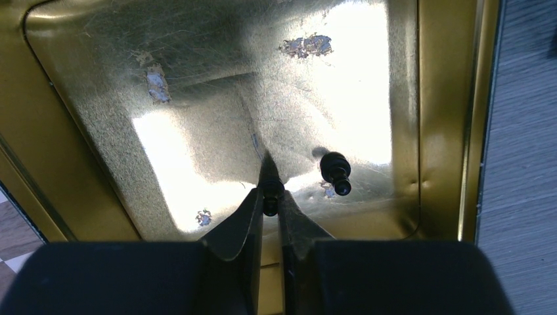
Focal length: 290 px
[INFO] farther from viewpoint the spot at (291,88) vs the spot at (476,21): spot at (291,88)
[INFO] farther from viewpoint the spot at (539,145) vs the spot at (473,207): spot at (539,145)
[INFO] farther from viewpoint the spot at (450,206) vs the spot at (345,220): spot at (345,220)
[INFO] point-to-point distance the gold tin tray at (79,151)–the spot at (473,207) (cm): 17.9
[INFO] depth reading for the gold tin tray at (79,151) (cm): 14.0
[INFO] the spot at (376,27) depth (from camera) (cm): 12.4
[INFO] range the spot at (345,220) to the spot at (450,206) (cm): 5.8
